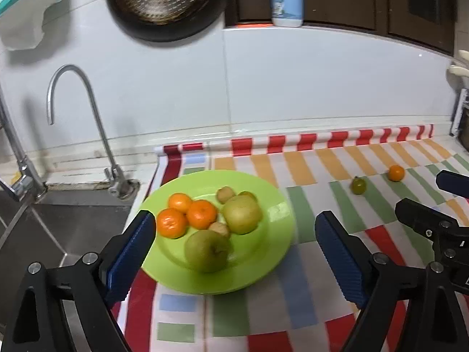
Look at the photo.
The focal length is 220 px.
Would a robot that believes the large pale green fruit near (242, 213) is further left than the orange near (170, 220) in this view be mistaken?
yes
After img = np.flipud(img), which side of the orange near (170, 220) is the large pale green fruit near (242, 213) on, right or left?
right
